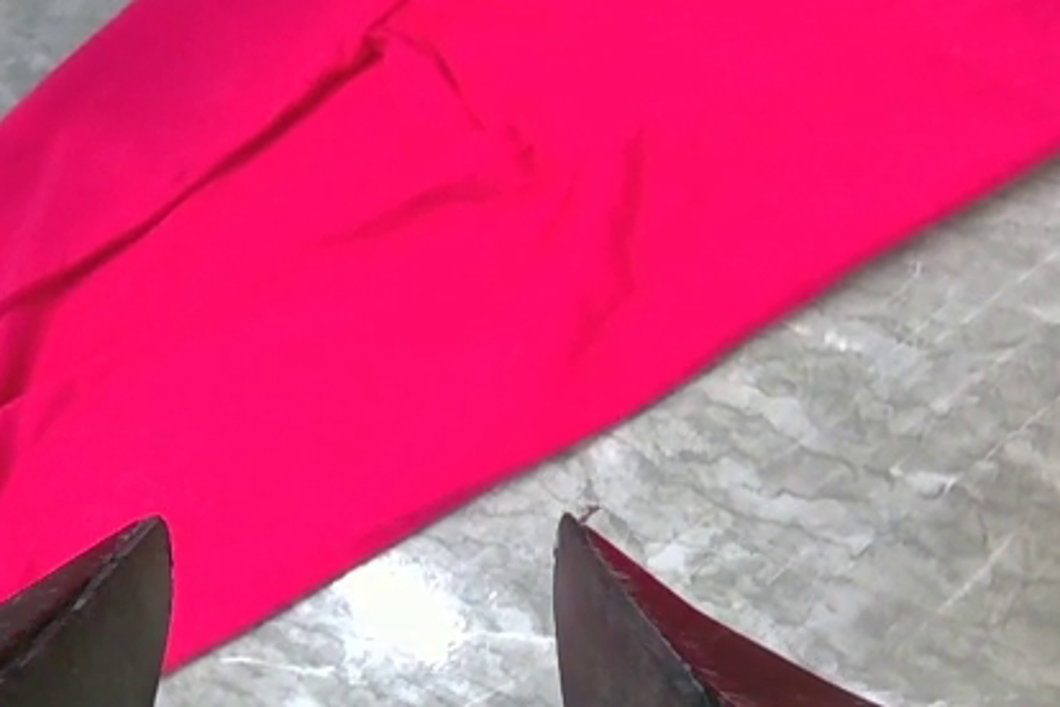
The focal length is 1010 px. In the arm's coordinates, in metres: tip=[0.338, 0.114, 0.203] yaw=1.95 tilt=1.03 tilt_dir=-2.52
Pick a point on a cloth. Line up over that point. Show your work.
Cloth: pixel (518, 103)
Where the gripper would land: (609, 537)
Error right in the picture ≈ -0.025 m
Error up in the picture ≈ 0.146 m
Picture right, in the arm's axes = (cos(yaw), sin(yaw)) = (cos(1.95), sin(1.95)) = (-0.370, 0.929)
Picture up, in the arm's axes = (-sin(yaw), cos(yaw)) = (-0.929, -0.370)
Move = error right × picture right + error up × picture up = -0.025 × (-0.370, 0.929) + 0.146 × (-0.929, -0.370) = (-0.126, -0.077) m
Target = tip + move = (0.338, 0.114) + (-0.126, -0.077) = (0.212, 0.037) m
Distance to move = √((-0.126)² + (-0.077)²) = 0.148 m
Lined up before moving (within 0.02 m)? 0.148 ≥ 0.02, so no
